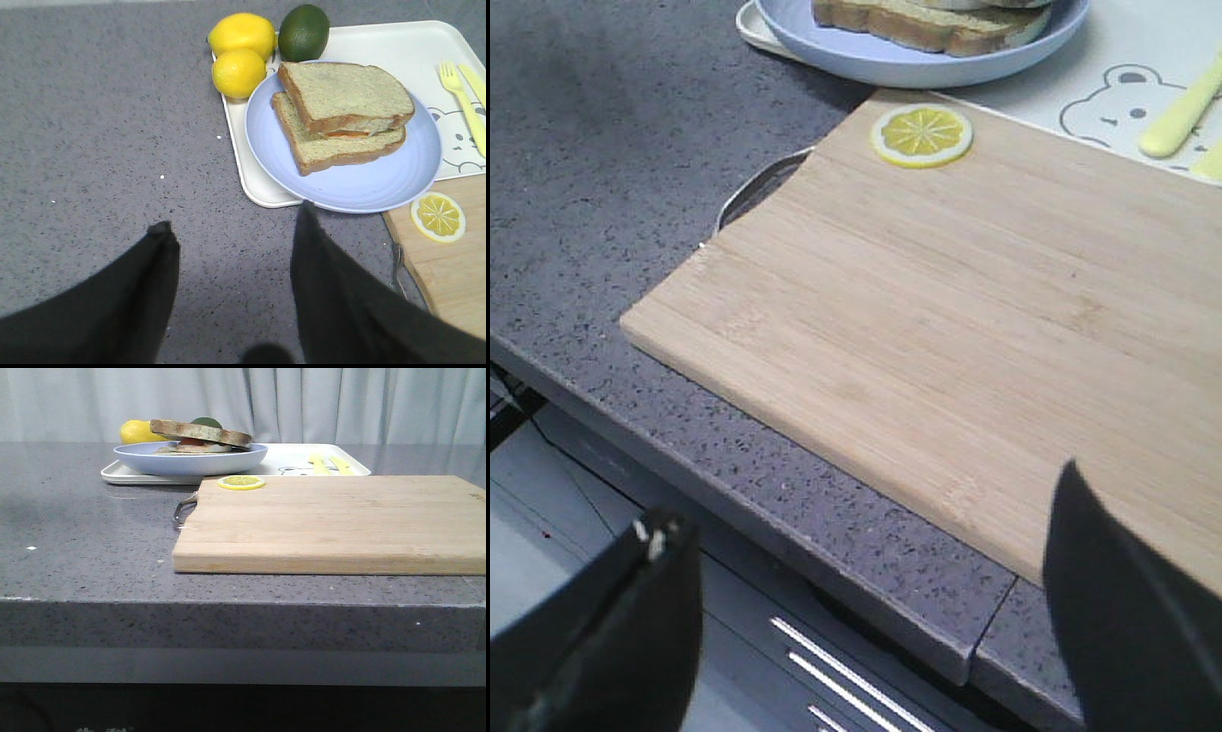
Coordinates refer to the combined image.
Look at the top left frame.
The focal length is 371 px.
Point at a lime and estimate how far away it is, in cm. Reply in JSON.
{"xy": [303, 32], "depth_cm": 47.3}
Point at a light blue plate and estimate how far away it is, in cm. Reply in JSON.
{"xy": [357, 186], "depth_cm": 41.7}
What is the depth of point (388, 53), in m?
0.55
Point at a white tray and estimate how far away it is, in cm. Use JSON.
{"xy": [380, 42], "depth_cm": 56.0}
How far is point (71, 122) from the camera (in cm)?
44.8
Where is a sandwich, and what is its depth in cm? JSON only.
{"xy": [341, 144], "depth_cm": 41.8}
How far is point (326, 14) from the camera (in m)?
0.59
